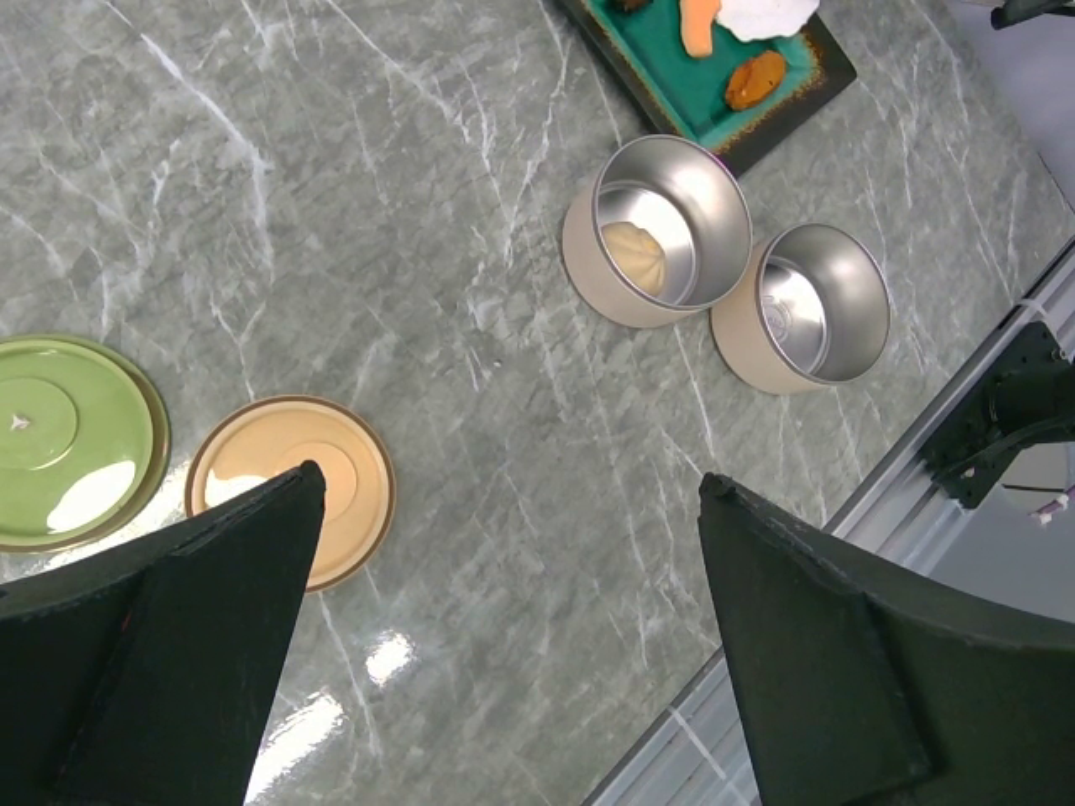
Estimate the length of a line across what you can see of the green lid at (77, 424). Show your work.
Physical size ≈ 10.0 cm
Endpoints: (77, 345), (77, 536)
Size in the image = 536 - 345 = 191 px
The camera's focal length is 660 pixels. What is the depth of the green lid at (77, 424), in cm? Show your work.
Distance = focal length · physical size / size in the image = 660 · 10.0 / 191 = 34.6 cm
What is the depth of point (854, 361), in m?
0.475
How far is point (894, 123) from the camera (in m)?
0.585
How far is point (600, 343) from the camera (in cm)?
46.0
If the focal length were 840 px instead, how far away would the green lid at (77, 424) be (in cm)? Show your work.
Distance = focal length · physical size / size in the image = 840 · 10.0 / 191 = 44.0 cm
